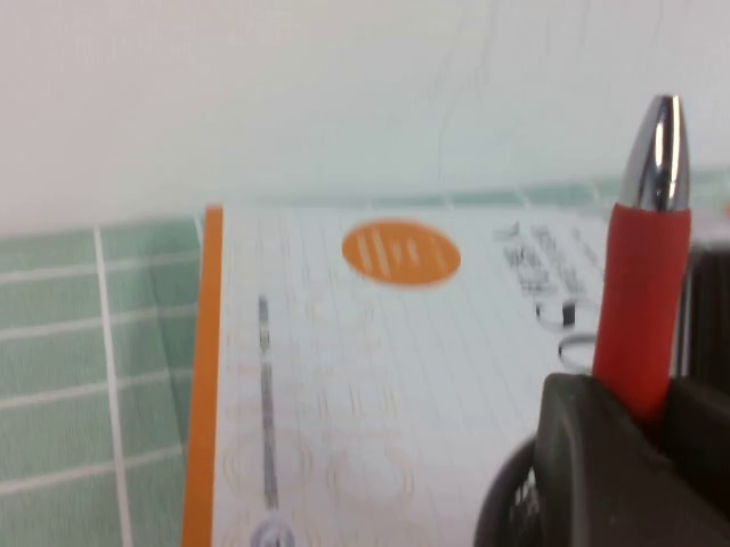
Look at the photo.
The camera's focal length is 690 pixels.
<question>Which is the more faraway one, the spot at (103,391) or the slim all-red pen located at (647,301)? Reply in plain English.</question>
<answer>The spot at (103,391) is farther.</answer>
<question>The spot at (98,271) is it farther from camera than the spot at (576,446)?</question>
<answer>Yes.</answer>
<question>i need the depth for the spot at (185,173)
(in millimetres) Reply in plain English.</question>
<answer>About 367 mm.</answer>
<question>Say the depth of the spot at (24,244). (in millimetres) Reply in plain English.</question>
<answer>Around 339 mm.</answer>
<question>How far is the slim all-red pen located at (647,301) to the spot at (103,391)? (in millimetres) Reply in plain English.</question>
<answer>My estimate is 218 mm.</answer>
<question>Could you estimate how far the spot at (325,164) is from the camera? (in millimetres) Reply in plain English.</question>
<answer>The camera is 389 mm from the spot at (325,164).</answer>
